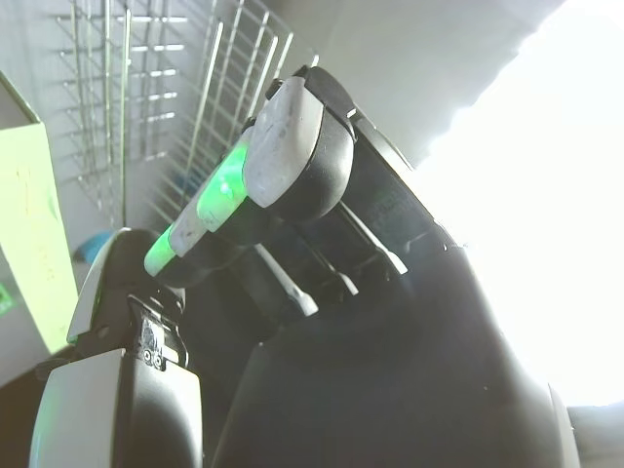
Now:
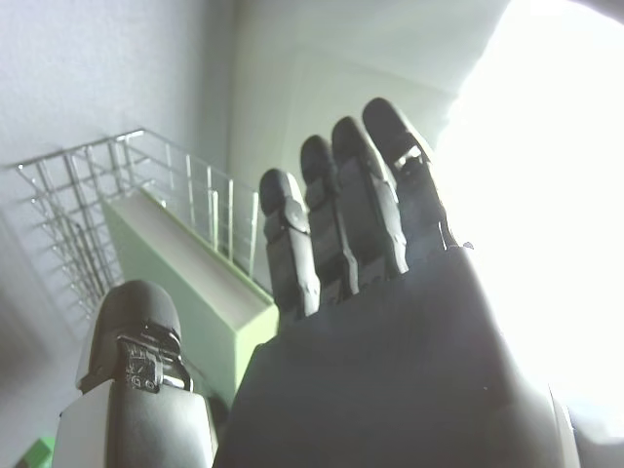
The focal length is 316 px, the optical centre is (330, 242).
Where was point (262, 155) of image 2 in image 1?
[303, 36]
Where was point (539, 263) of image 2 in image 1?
[535, 229]
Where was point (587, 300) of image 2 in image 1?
[561, 275]
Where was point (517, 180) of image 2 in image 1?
[551, 139]
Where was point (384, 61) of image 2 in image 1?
out of view
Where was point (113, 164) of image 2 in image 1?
out of view
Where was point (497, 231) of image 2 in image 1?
[511, 187]
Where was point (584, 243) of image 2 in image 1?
[583, 219]
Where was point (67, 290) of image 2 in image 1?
[62, 115]
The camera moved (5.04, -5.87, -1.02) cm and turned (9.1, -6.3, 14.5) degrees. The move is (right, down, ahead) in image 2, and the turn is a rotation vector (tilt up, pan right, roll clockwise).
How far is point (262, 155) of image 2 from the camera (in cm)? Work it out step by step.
Same point in image 1: (303, 36)
Lens distortion: small
Without the rotation = (303, 36) rotated by (-9.1, 6.3, -14.5) degrees = (298, 110)
Shift in y = 110 − 155 = -45 px
Pixels from centre = 110 − 242 = -132 px
Depth = (focal length × move down − pixels from centre × move ahead) / shift = (316 × (-5.87) − (-132) × (-1.02)) / (-45) = (-1854.92 − 134.64) / (-45) = -1989.56 / (-45) = 44.2 cm
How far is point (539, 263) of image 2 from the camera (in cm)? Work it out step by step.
Same point in image 1: (535, 229)
Lens distortion: small
Without the rotation = (535, 229) rotated by (-9.1, 6.3, -14.5) degrees = (582, 220)
Shift in x = 582 − 539 = 43 px
Pixels from centre = 582 − 330 = 252 px
Depth = (focal length × move right − pixels from centre × move ahead) / shift = (316 × 5.04 − 252 × (-1.02)) / 43 = (1592.64 − (-257.04)) / 43 = 1849.68 / 43 = 43.0 cm
